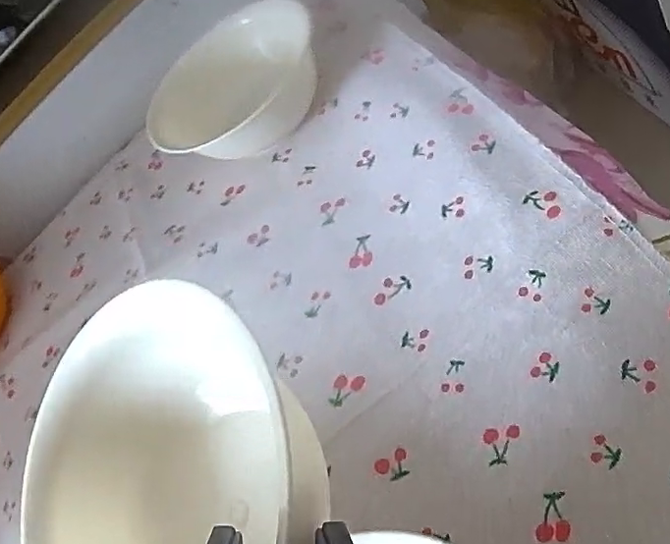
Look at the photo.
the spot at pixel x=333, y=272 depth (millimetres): 338
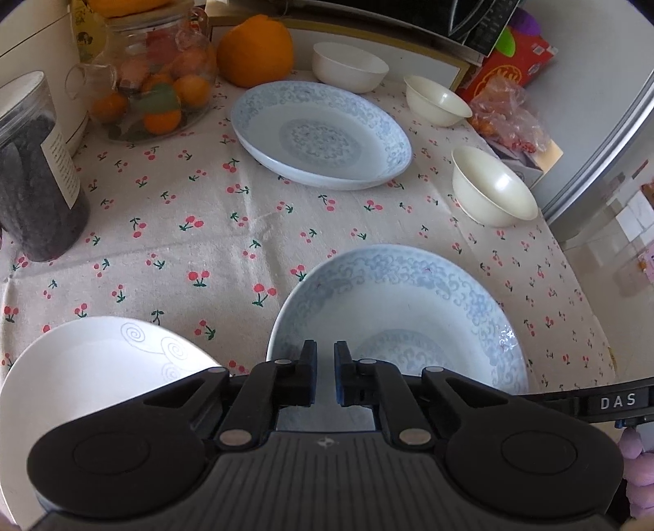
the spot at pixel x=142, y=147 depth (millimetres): 220
